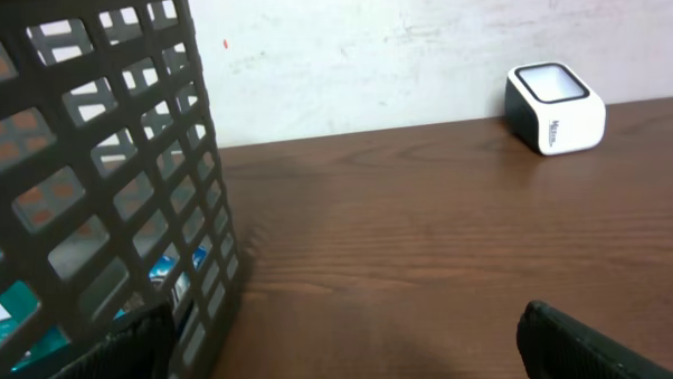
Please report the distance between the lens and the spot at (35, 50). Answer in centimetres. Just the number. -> 12.2
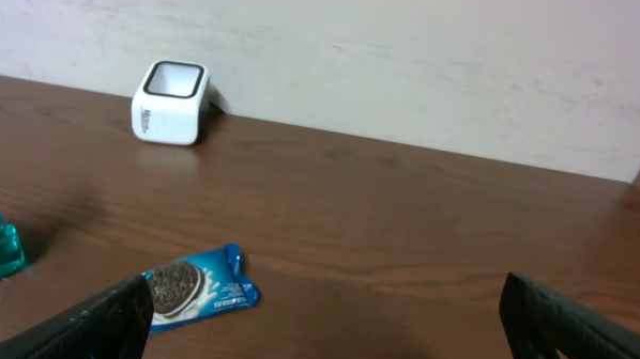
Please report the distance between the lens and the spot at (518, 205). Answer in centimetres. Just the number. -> 49.0
